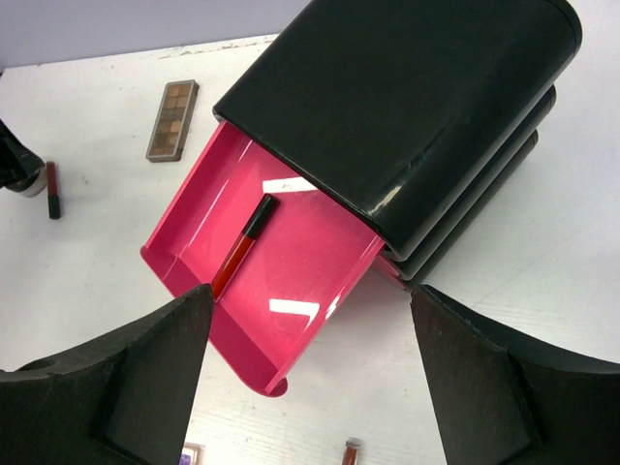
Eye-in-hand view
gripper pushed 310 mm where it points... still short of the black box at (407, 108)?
No
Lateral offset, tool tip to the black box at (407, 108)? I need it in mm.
Right by 63 mm
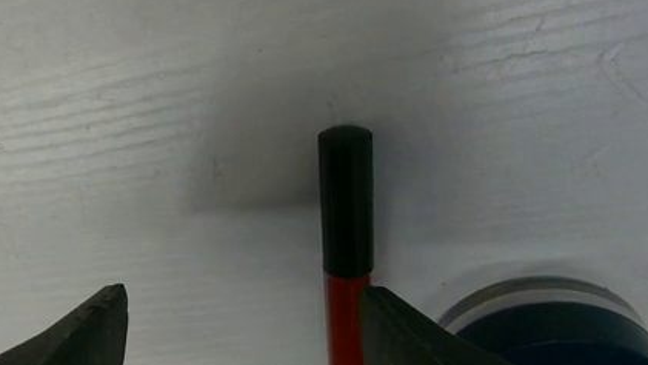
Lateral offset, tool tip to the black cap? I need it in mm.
Right by 27 mm
